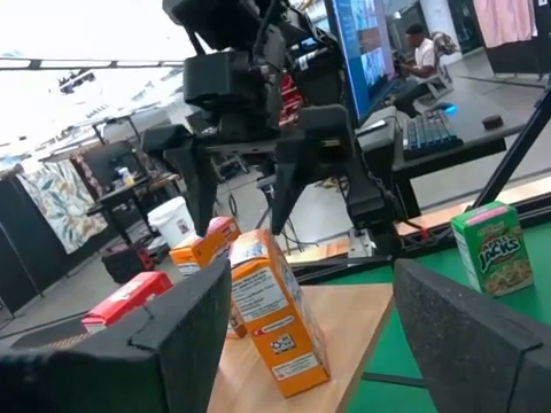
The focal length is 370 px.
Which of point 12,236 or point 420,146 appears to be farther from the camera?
point 12,236

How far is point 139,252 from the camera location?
142.33 inches

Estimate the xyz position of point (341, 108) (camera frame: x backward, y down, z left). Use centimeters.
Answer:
(-29.1, -7.7, -5.2)

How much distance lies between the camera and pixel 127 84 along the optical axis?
4.992 meters

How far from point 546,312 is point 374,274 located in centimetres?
28.6

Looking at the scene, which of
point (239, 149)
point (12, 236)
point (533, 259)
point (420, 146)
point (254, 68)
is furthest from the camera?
point (12, 236)

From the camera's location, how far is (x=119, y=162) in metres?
4.386

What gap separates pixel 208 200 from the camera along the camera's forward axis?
1.098 feet

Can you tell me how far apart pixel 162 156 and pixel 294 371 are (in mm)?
219

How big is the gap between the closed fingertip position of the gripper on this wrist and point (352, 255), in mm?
681

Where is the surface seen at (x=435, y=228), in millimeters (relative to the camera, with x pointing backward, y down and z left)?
(-719, 44, -312)

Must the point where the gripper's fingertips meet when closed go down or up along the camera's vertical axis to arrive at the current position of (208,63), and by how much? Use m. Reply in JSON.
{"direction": "up", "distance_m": 0.125}

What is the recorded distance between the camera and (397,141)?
1.218 m

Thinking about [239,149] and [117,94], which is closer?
[239,149]

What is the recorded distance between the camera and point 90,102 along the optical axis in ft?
16.068

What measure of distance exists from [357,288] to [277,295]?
6.32 inches

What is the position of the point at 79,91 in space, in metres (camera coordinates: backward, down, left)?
(-4.827, -1.494, 2.534)

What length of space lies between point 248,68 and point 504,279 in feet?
1.484

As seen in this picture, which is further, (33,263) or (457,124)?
(33,263)

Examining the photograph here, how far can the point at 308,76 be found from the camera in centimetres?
61.9

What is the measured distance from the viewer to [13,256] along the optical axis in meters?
4.582

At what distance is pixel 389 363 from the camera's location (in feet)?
1.596

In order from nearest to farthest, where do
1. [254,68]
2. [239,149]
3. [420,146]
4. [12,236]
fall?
1. [254,68]
2. [239,149]
3. [420,146]
4. [12,236]

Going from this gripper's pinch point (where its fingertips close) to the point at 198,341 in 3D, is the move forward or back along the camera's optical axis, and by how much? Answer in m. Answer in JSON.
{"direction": "back", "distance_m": 0.033}

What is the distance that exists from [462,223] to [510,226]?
60mm

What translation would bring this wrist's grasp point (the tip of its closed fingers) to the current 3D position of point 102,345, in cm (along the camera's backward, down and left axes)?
(5.0, 0.2, 3.9)

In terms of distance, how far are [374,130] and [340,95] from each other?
650 mm
